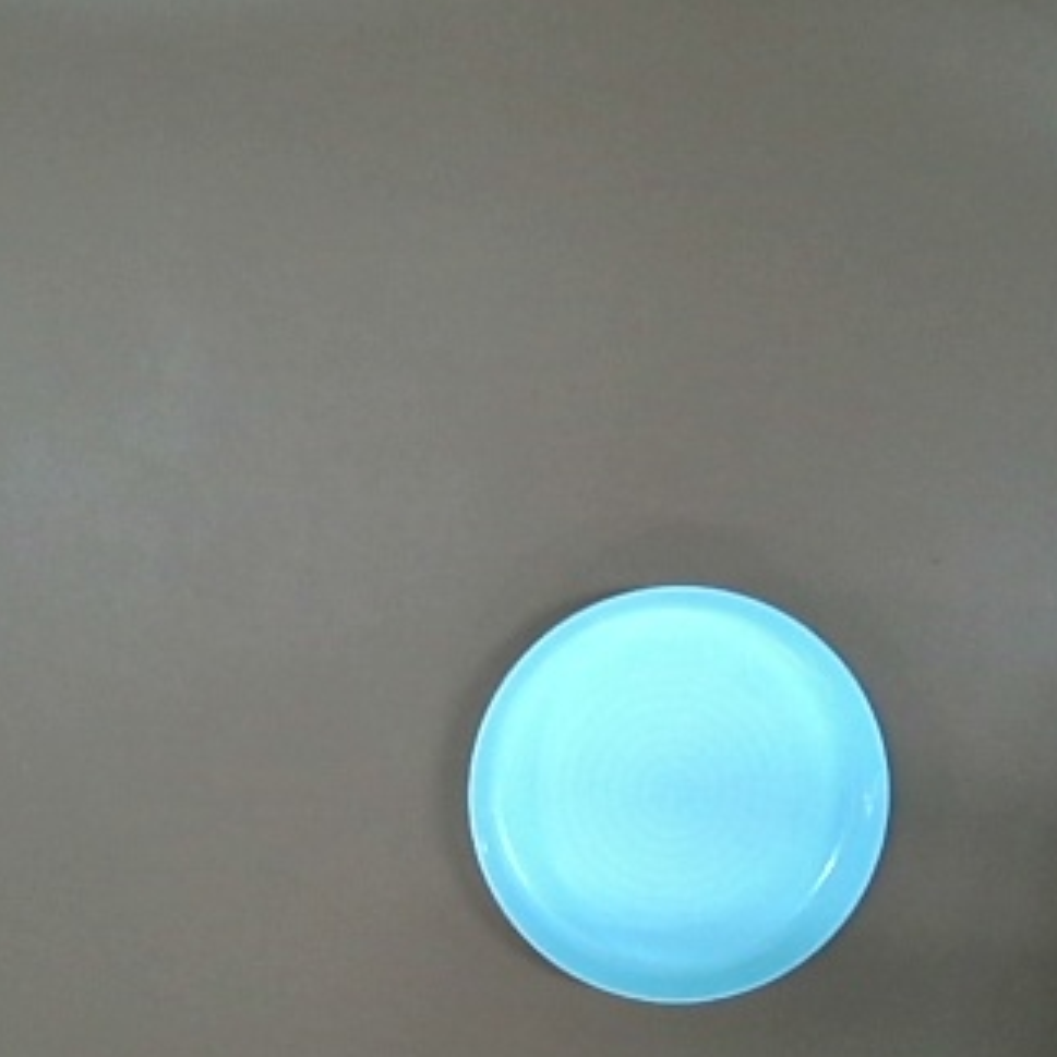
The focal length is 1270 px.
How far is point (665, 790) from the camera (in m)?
0.577
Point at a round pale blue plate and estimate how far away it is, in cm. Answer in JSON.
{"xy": [682, 757], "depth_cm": 57.7}
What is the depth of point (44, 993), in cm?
59.1
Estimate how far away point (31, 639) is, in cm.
58.3
